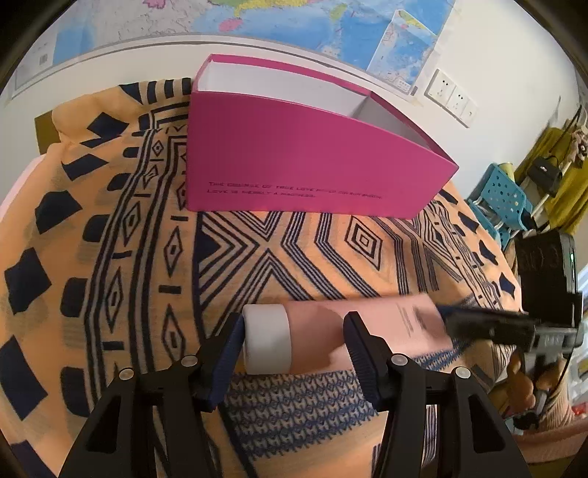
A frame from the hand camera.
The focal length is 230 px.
Question: How far from the camera would you say the spot at (300, 89) is?
A) 53.6cm
B) 16.9cm
C) 9.5cm
D) 30.1cm
Answer: D) 30.1cm

Question: Is the spot at (337, 312) less than 5cm out from the lens?
A) No
B) Yes
Answer: A) No

Question: How far into the scene is the spot at (222, 375), counting from the camera?
A) 7.7cm
B) 5.3cm
Answer: A) 7.7cm

